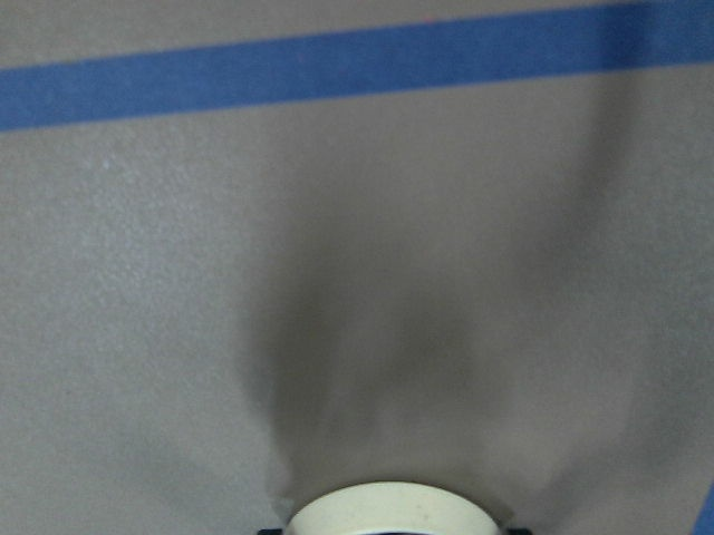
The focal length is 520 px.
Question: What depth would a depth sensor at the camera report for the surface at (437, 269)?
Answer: 11.5 cm.

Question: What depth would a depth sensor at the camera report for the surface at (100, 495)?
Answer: 16.2 cm.

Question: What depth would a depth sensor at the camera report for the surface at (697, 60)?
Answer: 9.1 cm.

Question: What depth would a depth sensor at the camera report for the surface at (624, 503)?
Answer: 16.0 cm.

